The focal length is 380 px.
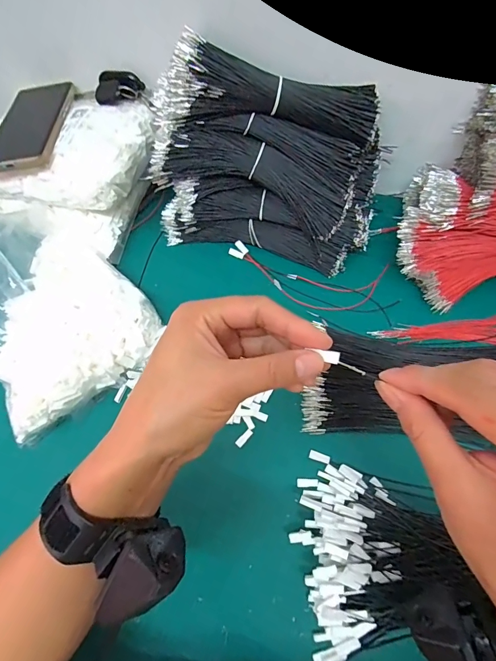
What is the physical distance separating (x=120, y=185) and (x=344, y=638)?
487mm

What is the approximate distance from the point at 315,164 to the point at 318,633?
1.451ft

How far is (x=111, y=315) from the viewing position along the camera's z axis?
40.5 centimetres

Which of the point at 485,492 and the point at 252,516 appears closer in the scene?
the point at 485,492

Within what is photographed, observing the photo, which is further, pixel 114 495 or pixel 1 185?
pixel 1 185

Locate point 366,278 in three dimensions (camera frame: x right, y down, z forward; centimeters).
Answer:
(14.3, -6.3, 46.1)

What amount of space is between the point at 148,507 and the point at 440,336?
0.34 metres

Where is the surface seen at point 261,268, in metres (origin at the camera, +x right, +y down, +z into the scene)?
(0.017, -0.077, 0.475)

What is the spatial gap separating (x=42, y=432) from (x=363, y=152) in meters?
0.44

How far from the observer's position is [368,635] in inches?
11.75

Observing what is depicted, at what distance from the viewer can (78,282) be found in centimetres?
42.5

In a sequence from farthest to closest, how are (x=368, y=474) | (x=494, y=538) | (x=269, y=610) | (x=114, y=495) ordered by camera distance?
(x=368, y=474) > (x=269, y=610) > (x=114, y=495) > (x=494, y=538)

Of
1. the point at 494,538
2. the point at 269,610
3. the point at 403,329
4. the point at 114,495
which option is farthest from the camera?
the point at 403,329

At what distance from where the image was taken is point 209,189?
0.45 m

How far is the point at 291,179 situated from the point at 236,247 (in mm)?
105

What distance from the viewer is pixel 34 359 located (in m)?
0.37

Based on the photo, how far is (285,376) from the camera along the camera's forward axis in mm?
206

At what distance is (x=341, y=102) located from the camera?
40.8 cm

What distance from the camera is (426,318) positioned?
42.9 centimetres

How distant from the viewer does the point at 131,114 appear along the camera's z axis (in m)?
0.47

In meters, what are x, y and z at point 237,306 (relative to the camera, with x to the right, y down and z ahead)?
(-0.006, -0.014, 0.216)

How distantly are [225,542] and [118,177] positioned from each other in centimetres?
39.4

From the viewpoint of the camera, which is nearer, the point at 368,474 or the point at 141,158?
the point at 368,474
